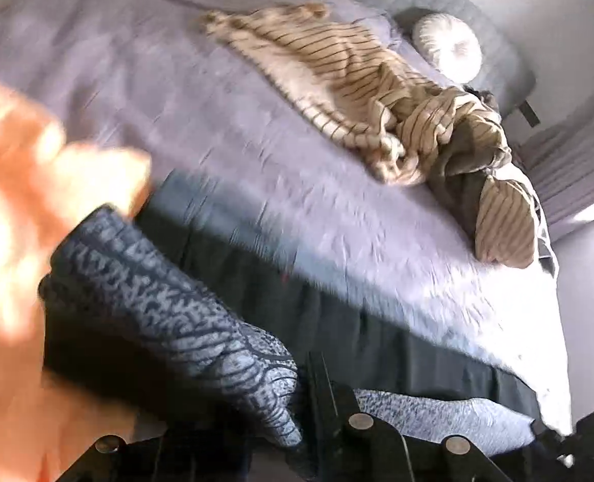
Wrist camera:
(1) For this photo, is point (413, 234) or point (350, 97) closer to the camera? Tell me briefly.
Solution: Point (413, 234), it seems.
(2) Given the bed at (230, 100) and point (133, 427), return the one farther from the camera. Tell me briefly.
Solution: The bed at (230, 100), by depth.
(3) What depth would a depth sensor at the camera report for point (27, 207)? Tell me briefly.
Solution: I'd estimate 186 mm.
